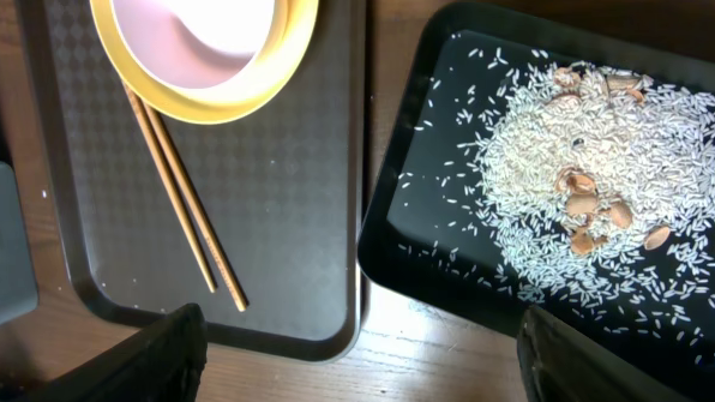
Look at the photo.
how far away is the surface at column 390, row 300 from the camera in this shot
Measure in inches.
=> 12.5 in
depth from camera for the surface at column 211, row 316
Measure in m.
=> 0.366 m
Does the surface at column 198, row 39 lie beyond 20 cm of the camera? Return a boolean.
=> true
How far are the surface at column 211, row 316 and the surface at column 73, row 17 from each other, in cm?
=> 28.6 cm
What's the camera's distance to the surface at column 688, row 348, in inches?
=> 10.4 in
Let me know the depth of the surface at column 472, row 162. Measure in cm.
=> 27.1 cm
